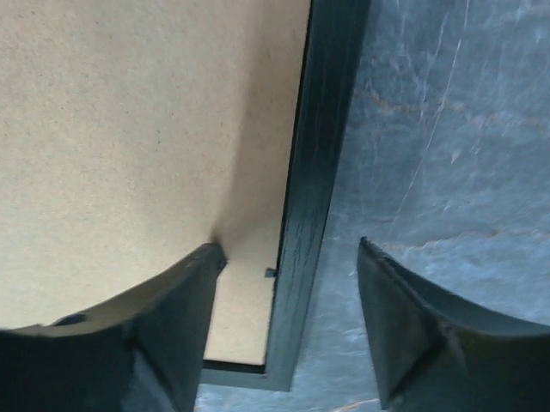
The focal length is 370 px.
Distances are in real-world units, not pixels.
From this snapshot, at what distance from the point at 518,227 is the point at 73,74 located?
0.177m

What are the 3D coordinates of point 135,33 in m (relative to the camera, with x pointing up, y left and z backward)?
(0.054, 0.044, -0.118)

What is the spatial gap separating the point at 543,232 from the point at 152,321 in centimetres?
15.7

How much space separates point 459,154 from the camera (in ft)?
0.442

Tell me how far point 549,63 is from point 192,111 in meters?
0.119

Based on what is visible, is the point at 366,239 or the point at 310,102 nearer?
the point at 310,102

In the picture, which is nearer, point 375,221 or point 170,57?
point 170,57

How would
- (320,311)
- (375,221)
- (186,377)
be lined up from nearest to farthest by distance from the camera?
(186,377) < (375,221) < (320,311)

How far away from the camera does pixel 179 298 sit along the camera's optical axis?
0.338 ft

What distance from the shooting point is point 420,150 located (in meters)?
0.135

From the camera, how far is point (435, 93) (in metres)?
0.123

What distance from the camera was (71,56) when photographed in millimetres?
118

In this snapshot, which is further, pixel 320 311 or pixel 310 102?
pixel 320 311

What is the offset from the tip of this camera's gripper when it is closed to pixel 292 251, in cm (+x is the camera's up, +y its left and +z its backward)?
(-0.2, -0.3, -0.6)

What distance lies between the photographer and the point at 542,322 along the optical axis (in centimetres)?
18.1

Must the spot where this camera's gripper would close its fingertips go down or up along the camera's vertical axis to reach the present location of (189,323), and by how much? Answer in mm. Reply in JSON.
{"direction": "down", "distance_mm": 18}

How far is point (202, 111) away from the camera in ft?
0.428

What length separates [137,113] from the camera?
129 millimetres

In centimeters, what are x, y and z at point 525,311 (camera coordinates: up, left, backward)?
(-5.2, -12.4, -17.7)

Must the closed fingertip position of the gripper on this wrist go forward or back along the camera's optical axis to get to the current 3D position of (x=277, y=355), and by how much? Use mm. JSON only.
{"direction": "forward", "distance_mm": 41}

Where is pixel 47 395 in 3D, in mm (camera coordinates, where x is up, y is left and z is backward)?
(-27, 33, -54)

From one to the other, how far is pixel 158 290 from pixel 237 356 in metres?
0.116

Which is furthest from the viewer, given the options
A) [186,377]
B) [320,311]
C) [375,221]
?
[320,311]

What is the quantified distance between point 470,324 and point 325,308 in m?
0.123

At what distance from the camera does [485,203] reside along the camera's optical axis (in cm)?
14.6

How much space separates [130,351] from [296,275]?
0.097 m

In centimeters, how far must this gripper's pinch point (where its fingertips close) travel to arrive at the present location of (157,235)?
5.3
